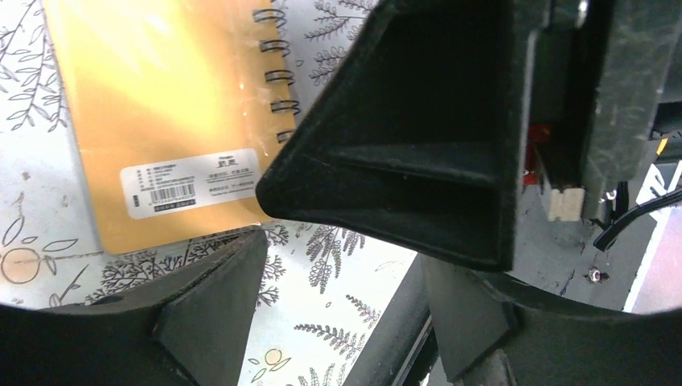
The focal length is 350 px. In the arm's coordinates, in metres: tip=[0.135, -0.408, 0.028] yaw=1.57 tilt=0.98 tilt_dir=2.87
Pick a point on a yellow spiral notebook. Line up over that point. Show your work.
Yellow spiral notebook: pixel (176, 76)
Where the gripper would land: (325, 238)
Gap right in the image ≈ -0.066 m
Gap up in the image ≈ 0.065 m
Image right, in the arm's axes = (cos(yaw), sin(yaw)) = (cos(1.57), sin(1.57)) = (0.001, 1.000)
Image up, in the arm's axes = (-sin(yaw), cos(yaw)) = (-1.000, 0.001)
Move = gap right × image right + gap up × image up = -0.066 × (0.001, 1.000) + 0.065 × (-1.000, 0.001) = (-0.065, -0.066) m
Target = tip + move = (0.135, -0.408) + (-0.065, -0.066) = (0.070, -0.474) m
Distance to move = √((-0.065)² + (-0.066)²) = 0.093 m
Lined up to begin with (within 0.02 m)? 0.093 ≥ 0.02, so no
